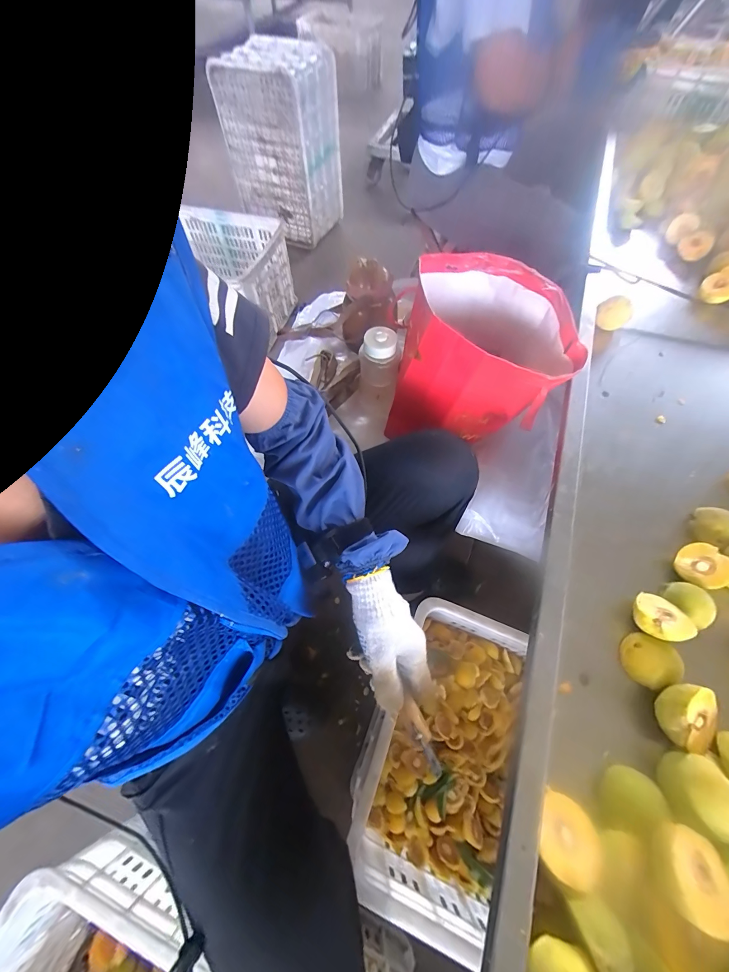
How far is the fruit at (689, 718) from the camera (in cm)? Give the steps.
Edges: (685, 683), (686, 752)
Actual size ≈ 7.1 cm
Apparent size = √((686 − 685)² + (752 − 683)²) = 69 px
Focal length ≈ 340 px
Depth = focal length × actual size / apparent size = 340 × 7.1 / 69 = 35.0 cm
